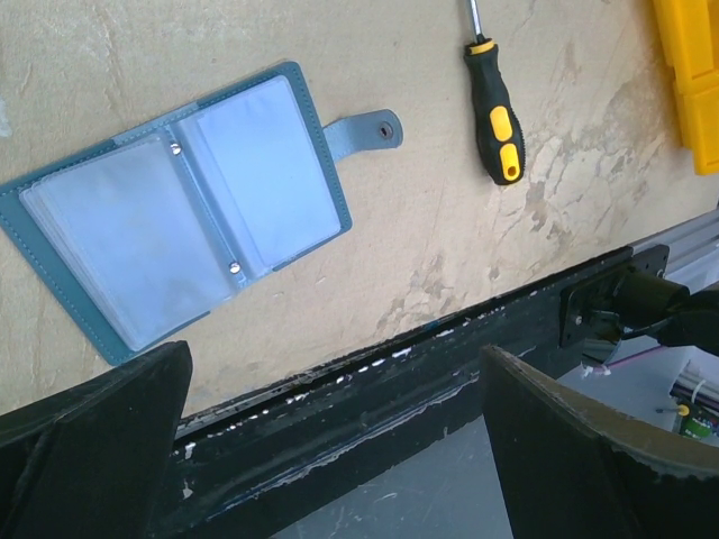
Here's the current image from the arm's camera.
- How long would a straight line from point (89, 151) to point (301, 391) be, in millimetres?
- 200 millimetres or so.
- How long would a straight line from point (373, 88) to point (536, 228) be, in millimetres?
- 220 millimetres or so.
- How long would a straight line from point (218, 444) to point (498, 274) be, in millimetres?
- 265 millimetres or so.
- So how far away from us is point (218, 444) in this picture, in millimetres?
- Somewhere near 307 millimetres.
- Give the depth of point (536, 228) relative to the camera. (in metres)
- Maybe 0.433 metres.
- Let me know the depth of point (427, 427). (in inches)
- 16.7 inches.
